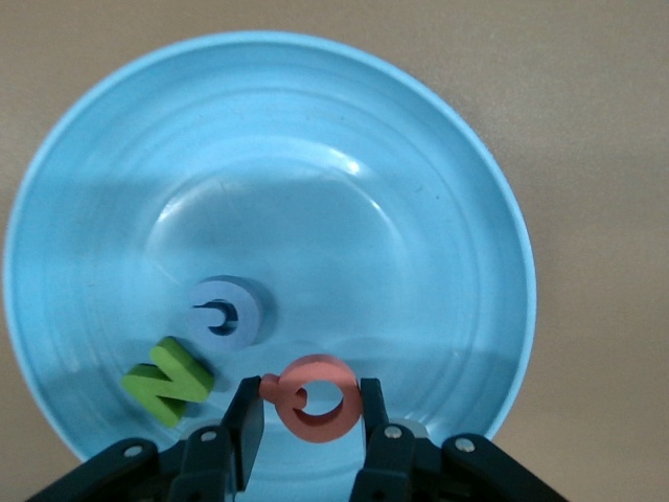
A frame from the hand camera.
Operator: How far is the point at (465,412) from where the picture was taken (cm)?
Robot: 16.1
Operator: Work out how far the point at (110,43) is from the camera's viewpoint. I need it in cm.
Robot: 15.5
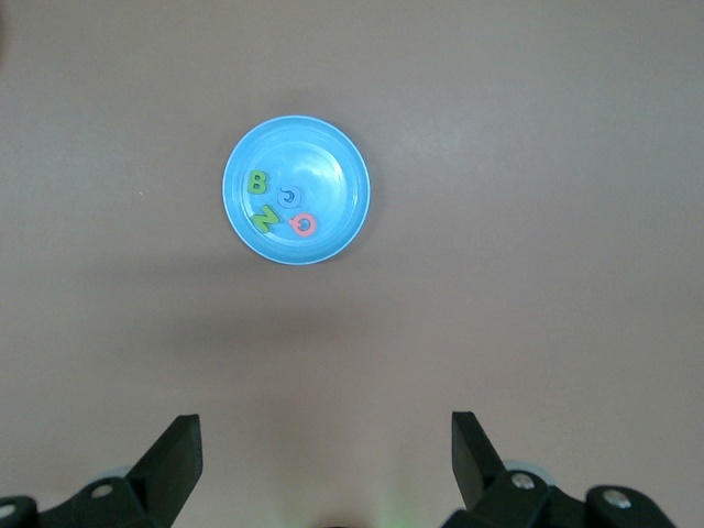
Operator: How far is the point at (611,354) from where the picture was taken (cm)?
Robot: 62.3
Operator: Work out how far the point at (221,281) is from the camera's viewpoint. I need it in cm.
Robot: 61.7
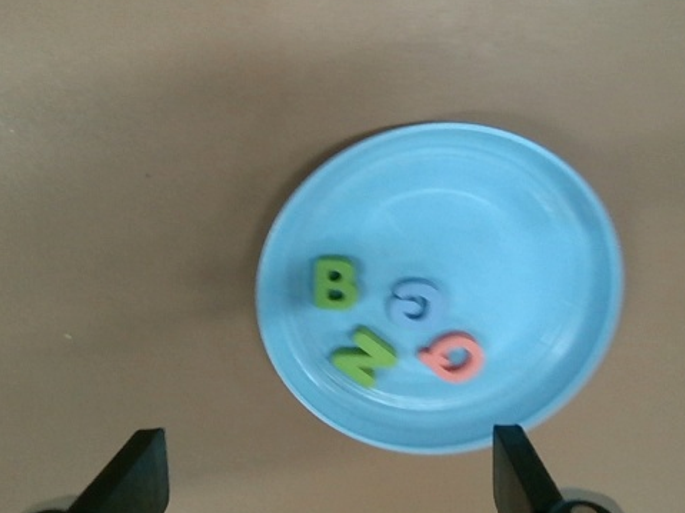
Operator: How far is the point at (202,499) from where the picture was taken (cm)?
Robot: 38.3
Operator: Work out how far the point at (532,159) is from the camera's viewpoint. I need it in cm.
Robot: 27.9
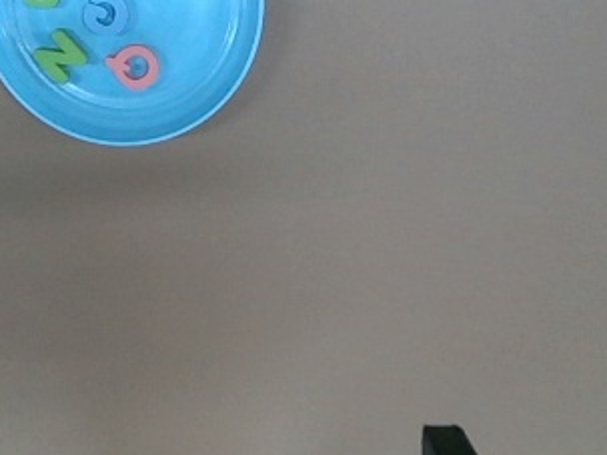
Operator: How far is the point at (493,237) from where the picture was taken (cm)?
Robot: 61.3
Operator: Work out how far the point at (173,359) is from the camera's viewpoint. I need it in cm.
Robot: 63.5
